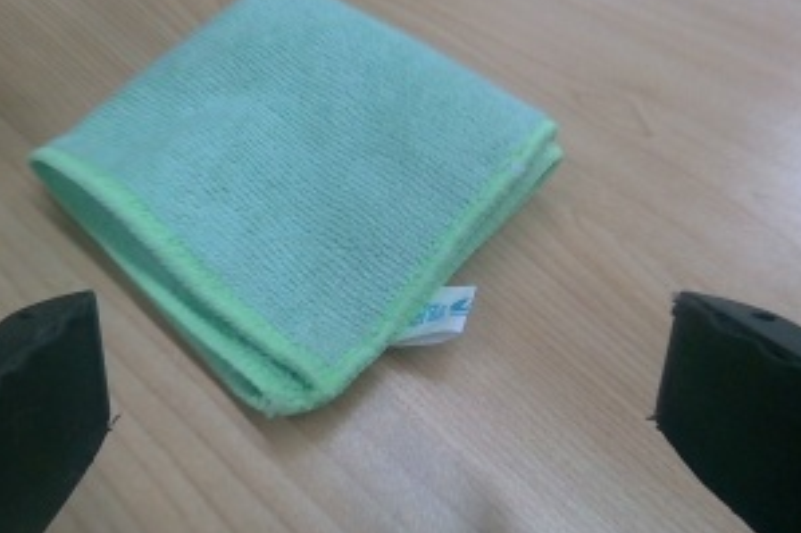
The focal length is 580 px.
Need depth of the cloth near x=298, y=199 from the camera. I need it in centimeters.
Looks like 16.9 centimeters.
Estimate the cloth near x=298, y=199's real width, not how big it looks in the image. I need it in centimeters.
Around 11.5 centimeters across.
